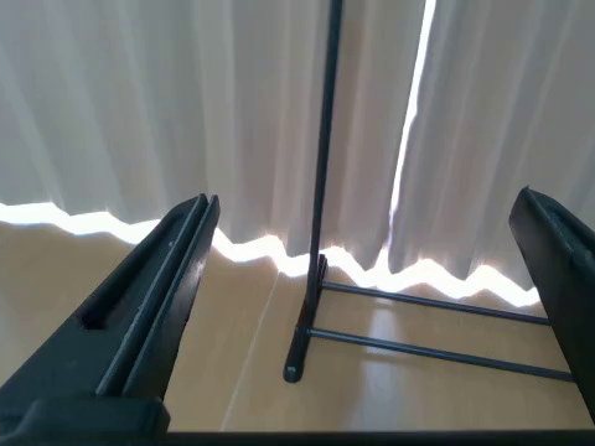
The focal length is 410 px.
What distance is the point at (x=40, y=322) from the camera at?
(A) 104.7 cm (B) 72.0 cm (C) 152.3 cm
(A) 104.7 cm
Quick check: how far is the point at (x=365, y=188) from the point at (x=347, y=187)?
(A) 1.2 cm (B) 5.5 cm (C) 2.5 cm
(B) 5.5 cm
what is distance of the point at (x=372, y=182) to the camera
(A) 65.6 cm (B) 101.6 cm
(B) 101.6 cm
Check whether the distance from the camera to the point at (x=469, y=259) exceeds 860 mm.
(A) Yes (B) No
(A) Yes
